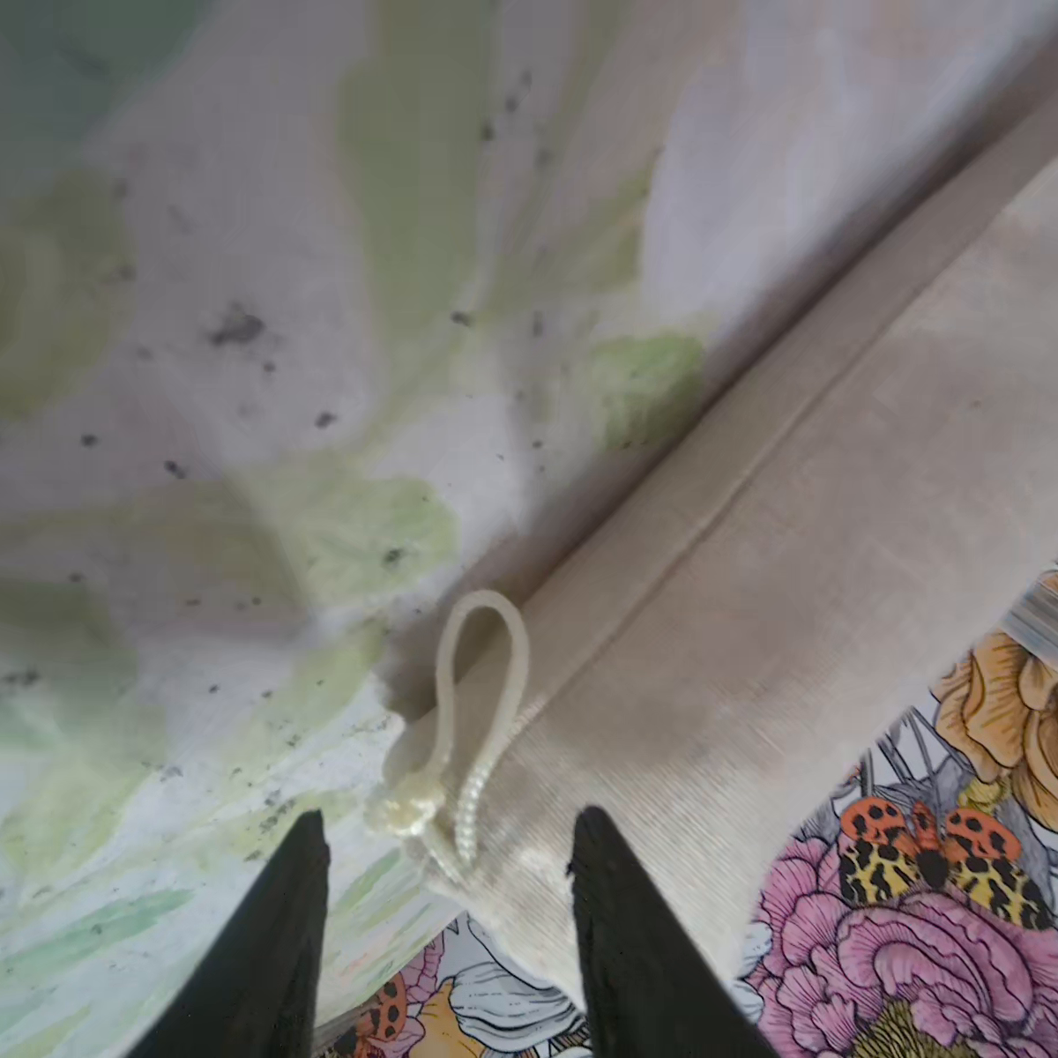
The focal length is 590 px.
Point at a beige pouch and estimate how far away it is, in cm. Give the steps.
Pixel: (902, 465)
Endpoints: (752, 369), (1020, 592)
Apparent size = sqrt((1020 - 752)^2 + (592 - 369)^2) = 349 px
Physical size ≈ 7.4 cm
Depth = focal length * physical size / apparent size = 590 * 7.4 / 349 = 12.5 cm
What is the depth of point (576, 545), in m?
0.154
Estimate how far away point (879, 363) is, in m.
0.125
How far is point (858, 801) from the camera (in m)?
0.577
